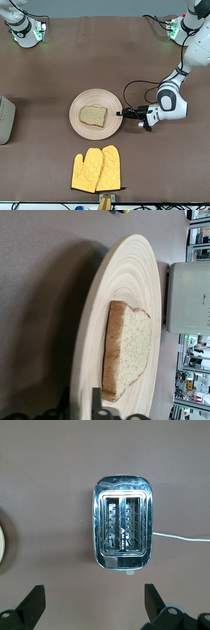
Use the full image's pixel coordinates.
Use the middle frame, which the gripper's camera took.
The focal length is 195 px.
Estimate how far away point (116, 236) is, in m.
0.268
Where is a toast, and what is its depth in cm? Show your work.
Location: (128, 348)
Edge pixels: (121, 395), (131, 306)
Size in pixels = √((131 - 121)² + (395 - 306)²) = 90 px
Real size ≈ 11.0 cm
Distance from the camera = focal length × real size / size in pixels = 195 × 11.0 / 90 = 23.8 cm
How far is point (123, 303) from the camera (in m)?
0.214
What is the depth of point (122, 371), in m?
0.234
